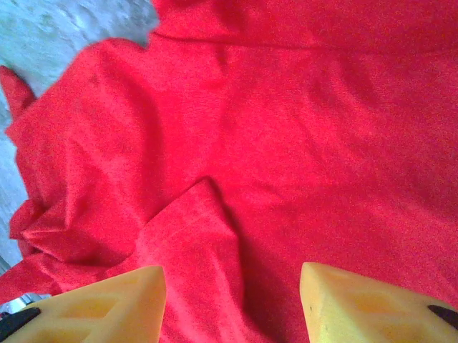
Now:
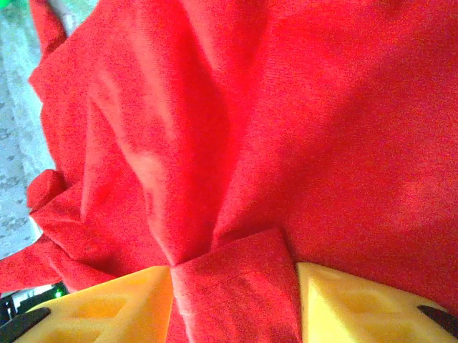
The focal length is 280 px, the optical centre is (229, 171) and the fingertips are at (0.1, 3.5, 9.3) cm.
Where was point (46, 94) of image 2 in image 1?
[20, 140]
